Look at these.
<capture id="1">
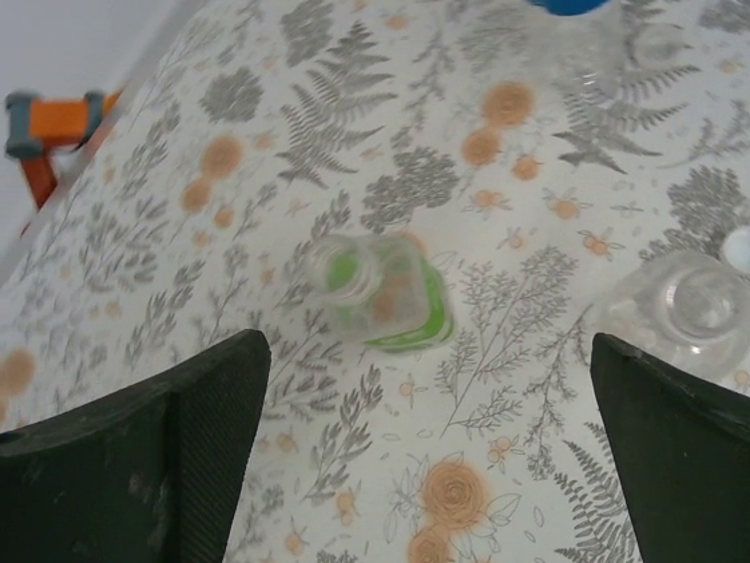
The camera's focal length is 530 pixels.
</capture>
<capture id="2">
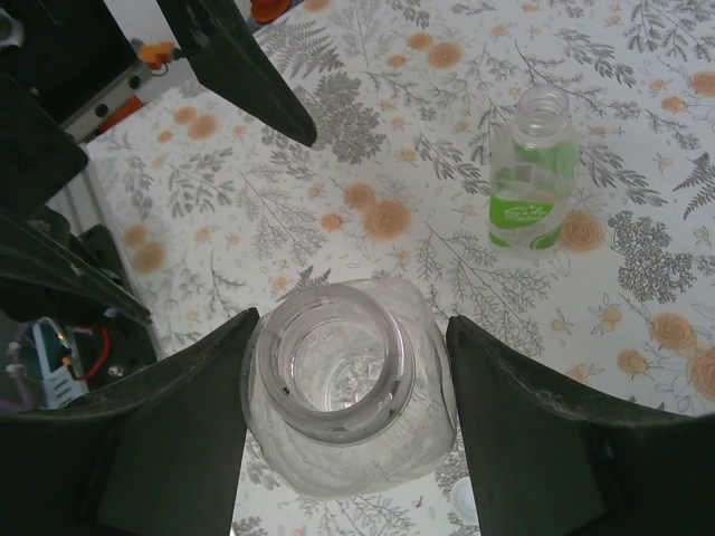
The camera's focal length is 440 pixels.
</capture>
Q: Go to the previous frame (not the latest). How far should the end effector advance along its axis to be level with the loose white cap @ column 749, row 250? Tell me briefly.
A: Around 6.0 inches to go.
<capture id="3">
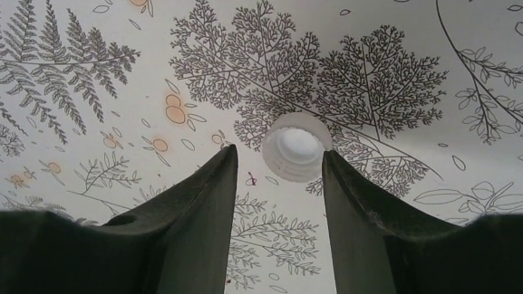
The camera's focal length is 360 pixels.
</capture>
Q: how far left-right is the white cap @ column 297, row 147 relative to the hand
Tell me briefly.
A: About 0.3 inches right, I think.
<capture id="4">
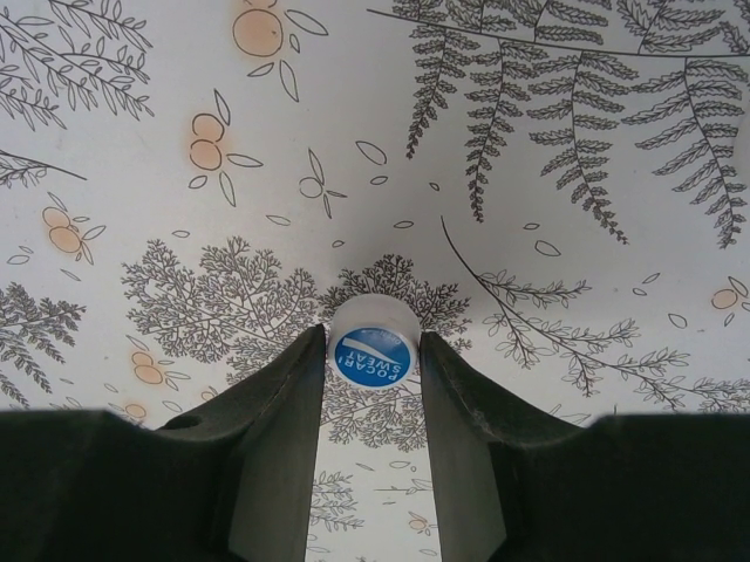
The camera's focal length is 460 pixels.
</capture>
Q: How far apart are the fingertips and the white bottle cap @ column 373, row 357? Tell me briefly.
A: I'd put it at 0.3 inches.
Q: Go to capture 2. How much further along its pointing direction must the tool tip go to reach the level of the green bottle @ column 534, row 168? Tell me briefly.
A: Around 5.8 inches to go.
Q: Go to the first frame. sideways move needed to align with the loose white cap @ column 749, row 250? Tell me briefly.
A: Estimate: 8.2 inches right.
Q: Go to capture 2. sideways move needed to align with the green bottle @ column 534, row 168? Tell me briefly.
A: Maybe 4.4 inches right.
